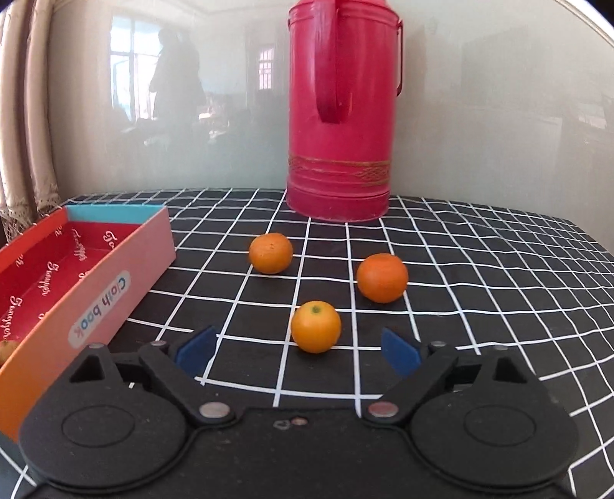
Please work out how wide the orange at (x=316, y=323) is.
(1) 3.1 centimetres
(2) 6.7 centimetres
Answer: 1
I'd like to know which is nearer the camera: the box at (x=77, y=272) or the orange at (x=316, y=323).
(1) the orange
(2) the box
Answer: 1
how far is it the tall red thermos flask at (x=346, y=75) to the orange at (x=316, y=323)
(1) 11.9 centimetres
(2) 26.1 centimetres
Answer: 2
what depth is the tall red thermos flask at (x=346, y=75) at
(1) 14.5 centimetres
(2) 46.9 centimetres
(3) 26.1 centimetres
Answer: 3
